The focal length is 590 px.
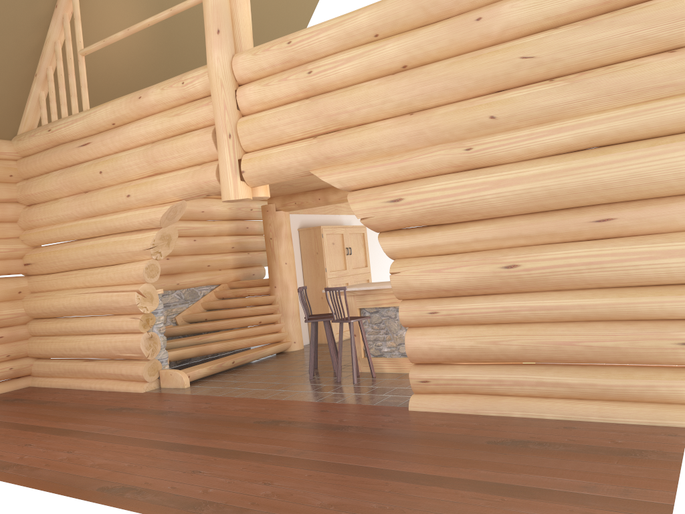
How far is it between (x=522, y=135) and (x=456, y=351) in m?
2.25

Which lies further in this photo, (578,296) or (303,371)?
(303,371)

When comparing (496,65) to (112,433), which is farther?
(112,433)

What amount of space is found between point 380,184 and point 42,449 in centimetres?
463

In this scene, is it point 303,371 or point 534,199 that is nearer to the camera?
point 534,199

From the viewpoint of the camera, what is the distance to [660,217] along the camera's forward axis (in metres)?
5.13

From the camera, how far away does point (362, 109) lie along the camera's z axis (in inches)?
261

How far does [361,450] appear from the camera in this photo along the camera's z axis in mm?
5207

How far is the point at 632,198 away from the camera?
5272mm

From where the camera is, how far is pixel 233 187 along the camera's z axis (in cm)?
764

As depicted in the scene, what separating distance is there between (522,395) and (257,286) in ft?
23.6

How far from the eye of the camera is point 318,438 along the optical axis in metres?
5.71

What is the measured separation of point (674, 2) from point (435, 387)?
4.17 metres

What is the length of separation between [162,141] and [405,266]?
4232 mm

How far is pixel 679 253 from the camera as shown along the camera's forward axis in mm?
4977

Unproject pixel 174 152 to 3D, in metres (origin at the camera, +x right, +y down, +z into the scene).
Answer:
(-2.35, -1.46, 8.30)

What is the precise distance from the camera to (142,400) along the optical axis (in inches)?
328

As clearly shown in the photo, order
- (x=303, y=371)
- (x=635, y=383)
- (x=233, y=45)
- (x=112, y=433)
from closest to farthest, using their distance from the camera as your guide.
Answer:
(x=635, y=383), (x=112, y=433), (x=233, y=45), (x=303, y=371)

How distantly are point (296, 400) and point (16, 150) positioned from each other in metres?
7.16

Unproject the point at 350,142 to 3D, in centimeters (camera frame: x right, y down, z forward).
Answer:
(9, -129, 670)

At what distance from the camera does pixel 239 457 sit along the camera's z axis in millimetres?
5361

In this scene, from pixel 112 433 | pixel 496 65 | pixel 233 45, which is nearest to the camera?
pixel 496 65

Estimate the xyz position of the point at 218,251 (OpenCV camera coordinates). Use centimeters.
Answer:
(-255, -10, 1217)
